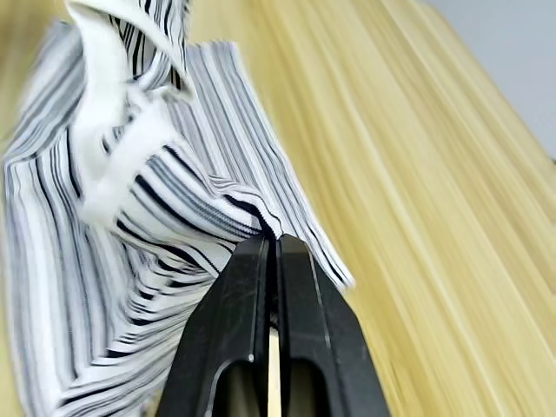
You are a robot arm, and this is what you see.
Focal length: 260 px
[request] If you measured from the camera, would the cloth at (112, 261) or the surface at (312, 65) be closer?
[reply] cloth at (112, 261)
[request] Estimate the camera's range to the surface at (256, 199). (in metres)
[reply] 0.096
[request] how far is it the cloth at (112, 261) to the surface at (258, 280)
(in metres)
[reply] 0.148
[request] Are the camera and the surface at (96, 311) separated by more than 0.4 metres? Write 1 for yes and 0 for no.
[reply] 0
